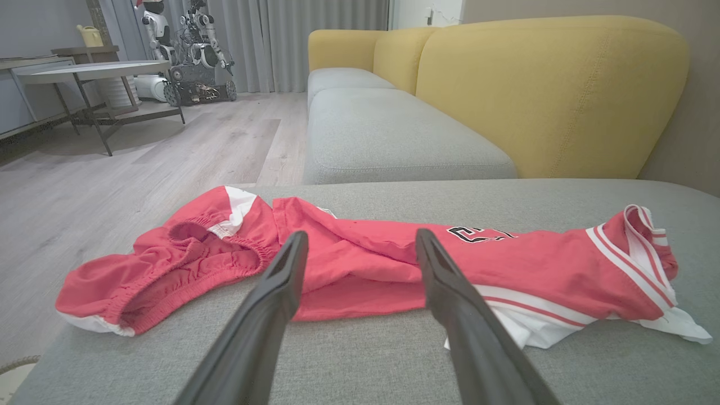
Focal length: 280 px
What's the 3D distance point column 73, row 33 to the garment located at column 371, row 264 in millimeters?
Around 3622 mm.
Quick one: depth of point column 454, row 72 in millimeters?
Around 1129 mm.
Find the distance between point column 546, row 246 and the camera. Give it in millimeters.
Around 270 mm.
Work out how far point column 563, row 385 is from the camera's viewpoint. Give it in millimeters.
Around 209 mm.
Tell me: the garment located at column 371, row 264 or point column 292, row 121, which is nearer the camera?
The garment located at column 371, row 264.
Less than 4700 mm between the lens and point column 73, row 33?
Yes.
What depth does the camera see point column 511, row 88 at in millimeters?
Around 799 mm.
